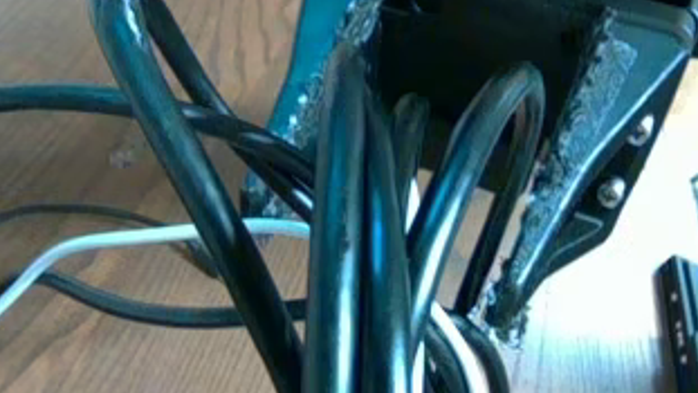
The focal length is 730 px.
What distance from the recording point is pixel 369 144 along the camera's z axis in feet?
0.26

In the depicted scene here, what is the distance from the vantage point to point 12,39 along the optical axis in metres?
0.51

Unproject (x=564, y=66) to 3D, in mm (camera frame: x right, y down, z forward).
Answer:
(55, -33, 187)

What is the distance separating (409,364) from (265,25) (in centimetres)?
61.7

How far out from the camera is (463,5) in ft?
0.62

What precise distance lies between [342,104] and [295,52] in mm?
98

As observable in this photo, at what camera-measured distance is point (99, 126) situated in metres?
0.48

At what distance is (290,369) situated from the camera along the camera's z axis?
85 millimetres

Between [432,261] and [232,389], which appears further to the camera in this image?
[232,389]

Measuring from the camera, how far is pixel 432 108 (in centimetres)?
20.9

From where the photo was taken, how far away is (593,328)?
549 millimetres

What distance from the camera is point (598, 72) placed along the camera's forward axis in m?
0.16

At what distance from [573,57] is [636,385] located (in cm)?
41.1

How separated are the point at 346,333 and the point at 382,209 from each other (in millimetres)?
13

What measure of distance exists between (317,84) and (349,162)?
9.7cm

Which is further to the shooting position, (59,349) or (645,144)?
(59,349)

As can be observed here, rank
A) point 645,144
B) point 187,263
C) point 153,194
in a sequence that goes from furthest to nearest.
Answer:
point 153,194, point 187,263, point 645,144

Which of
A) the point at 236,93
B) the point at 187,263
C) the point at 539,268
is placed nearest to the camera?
the point at 539,268

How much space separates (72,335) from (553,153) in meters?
0.29

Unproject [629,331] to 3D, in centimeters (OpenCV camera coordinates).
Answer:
(22.0, 10.6, 56.6)

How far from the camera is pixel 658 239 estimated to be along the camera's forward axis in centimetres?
68.5

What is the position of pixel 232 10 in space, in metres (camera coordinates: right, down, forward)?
(-0.103, -0.164, 0.653)

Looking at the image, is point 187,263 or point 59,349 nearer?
point 59,349
